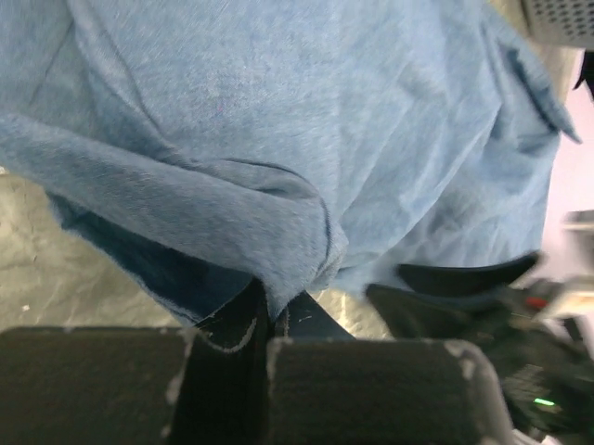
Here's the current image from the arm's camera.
Operator: From the camera's point of view, is pixel (327, 35) or pixel (380, 42) farther away?
Robot: It's pixel (380, 42).
Operator: How much distance separates the camera from pixel (493, 108)?
Robot: Pixel (493, 108) sits about 14.0 inches away.
Operator: Given pixel (443, 237) and pixel (324, 152), return the one closer to the camera.
Robot: Pixel (324, 152) is closer to the camera.
Operator: What's the camera depth reading for pixel (482, 172)?
Robot: Looks like 15.2 inches.
Operator: Report the depth value at pixel (384, 96).
Robot: Close to 10.6 inches.
Operator: Checking: how far is pixel (324, 152) from pixel (380, 42)?
Robot: The distance is about 3.9 inches.
Operator: Work out how far pixel (384, 96) is from pixel (443, 237).
Robot: About 7.0 inches.
